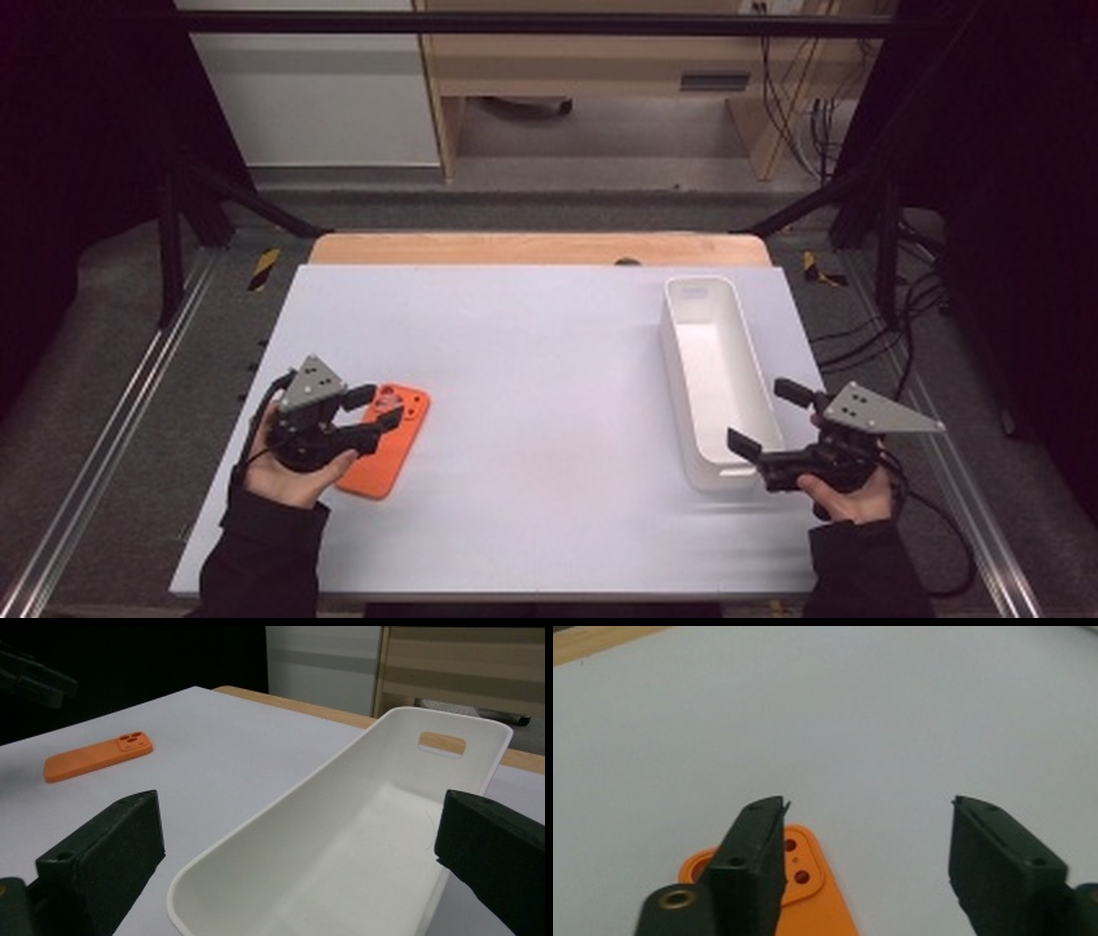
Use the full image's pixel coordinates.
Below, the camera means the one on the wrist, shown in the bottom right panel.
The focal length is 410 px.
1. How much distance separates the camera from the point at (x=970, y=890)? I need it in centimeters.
approximately 8.9 centimeters
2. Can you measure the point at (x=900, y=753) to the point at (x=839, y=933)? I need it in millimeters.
approximately 134 millimeters
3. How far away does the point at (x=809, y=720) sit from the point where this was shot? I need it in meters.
approximately 0.298 meters
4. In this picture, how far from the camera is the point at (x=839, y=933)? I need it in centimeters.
approximately 18.9 centimeters
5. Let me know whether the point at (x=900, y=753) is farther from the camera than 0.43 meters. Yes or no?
no
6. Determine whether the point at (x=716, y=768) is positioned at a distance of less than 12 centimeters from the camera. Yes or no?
no
